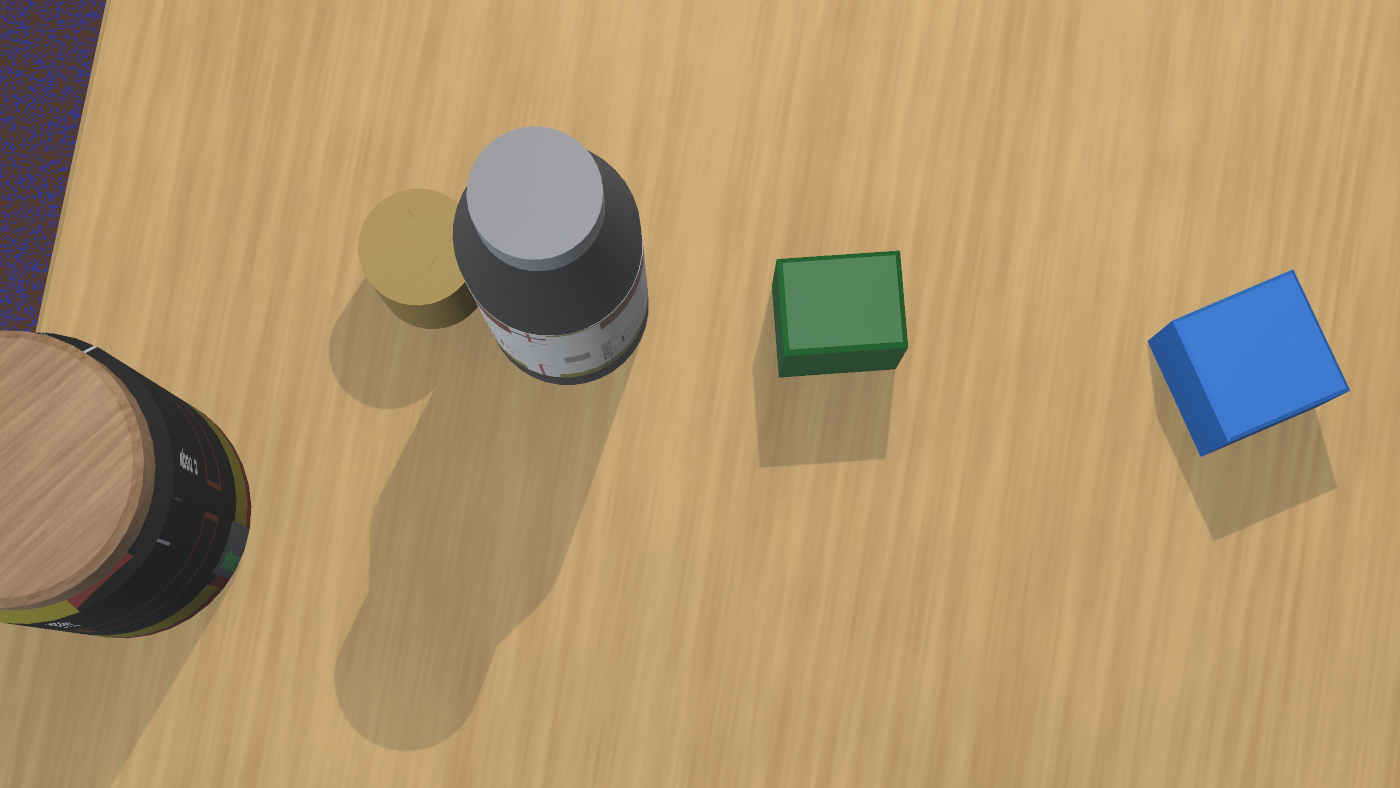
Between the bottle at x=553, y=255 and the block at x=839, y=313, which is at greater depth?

The block.

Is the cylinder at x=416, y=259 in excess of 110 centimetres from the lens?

Nope.

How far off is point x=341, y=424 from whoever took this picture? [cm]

63.5 centimetres.

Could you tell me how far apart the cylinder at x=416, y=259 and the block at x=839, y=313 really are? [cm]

11.2 centimetres.

